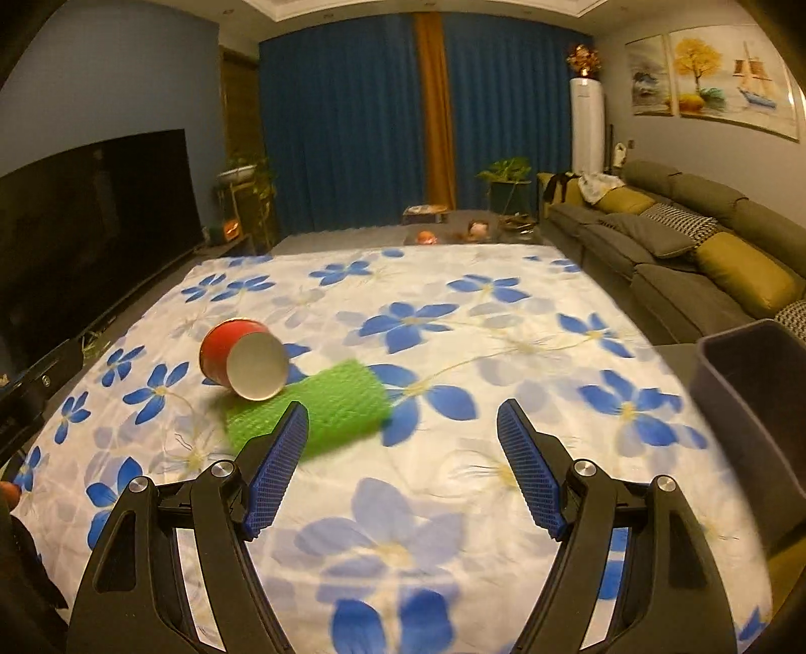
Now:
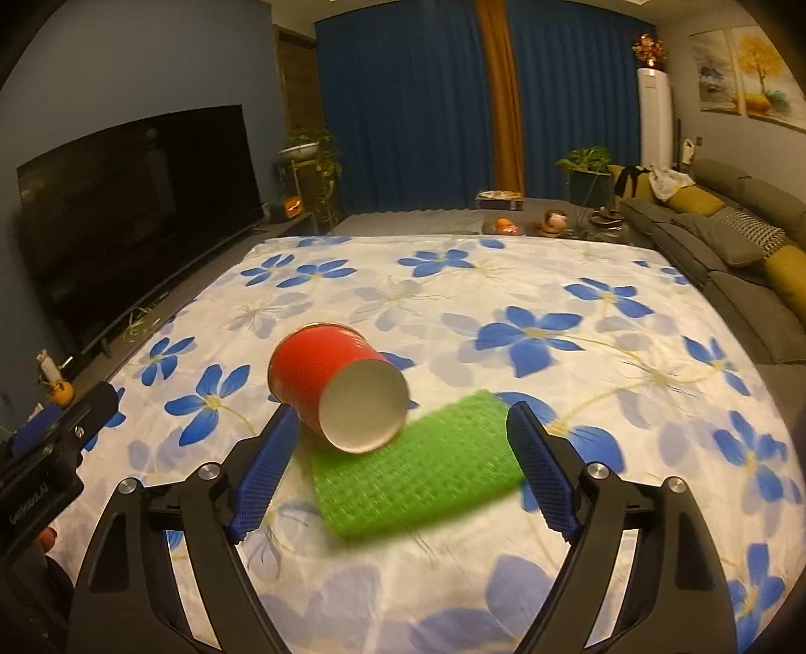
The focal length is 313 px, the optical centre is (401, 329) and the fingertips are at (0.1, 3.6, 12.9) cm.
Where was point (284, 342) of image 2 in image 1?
[208, 335]
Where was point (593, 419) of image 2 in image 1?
[450, 380]
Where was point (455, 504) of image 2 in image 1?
[324, 436]
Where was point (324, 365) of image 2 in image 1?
[229, 340]
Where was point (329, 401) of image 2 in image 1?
[233, 364]
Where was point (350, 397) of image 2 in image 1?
[247, 361]
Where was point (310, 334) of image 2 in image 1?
[224, 324]
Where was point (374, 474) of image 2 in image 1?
[266, 414]
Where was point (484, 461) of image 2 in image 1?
[343, 404]
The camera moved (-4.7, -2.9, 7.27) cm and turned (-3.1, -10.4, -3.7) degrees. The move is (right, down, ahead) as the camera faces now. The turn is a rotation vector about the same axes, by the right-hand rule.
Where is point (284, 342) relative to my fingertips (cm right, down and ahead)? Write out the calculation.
Match in image 1: (208, 335)
Lens distortion: too large to triangulate
Depth by eye ~ 18.7 cm
Right of the camera ~ -7.3 cm
Down from the camera ~ 0.8 cm
Offset = (right, down, depth) - fingertips = (-7.3, 0.8, 18.7) - (0.1, 3.6, 12.9) = (-7.4, -2.8, 5.8) cm
Is that point where the fingertips would close? no
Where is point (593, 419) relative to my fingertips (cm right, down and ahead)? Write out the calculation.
Match in image 1: (450, 380)
Lens distortion: too large to triangulate
Depth by eye ~ 18.2 cm
Right of the camera ~ 13.4 cm
Down from the camera ~ 6.3 cm
Offset = (right, down, depth) - fingertips = (13.4, 6.3, 18.2) - (0.1, 3.6, 12.9) = (13.3, 2.7, 5.3) cm
Is that point where the fingertips would close? no
